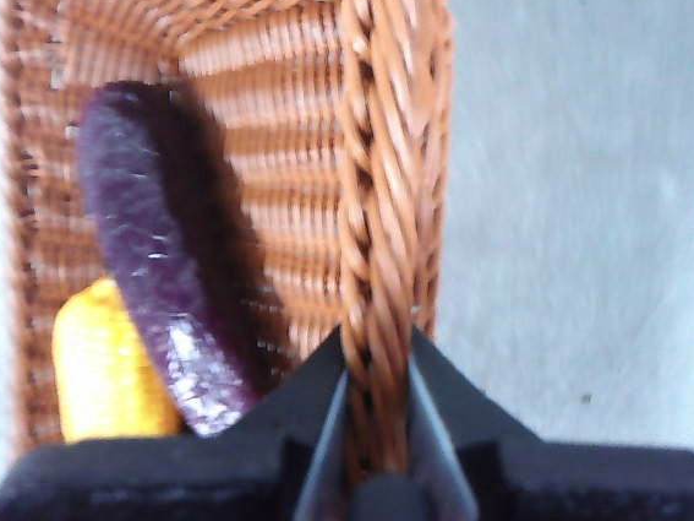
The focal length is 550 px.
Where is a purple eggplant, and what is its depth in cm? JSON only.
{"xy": [148, 173], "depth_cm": 19.7}
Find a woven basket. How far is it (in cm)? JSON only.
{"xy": [309, 41], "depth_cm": 20.7}
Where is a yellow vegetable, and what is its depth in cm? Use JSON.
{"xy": [113, 394], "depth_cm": 20.1}
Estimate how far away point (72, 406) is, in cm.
20.2
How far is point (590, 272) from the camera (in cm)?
30.1
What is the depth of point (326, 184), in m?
0.196
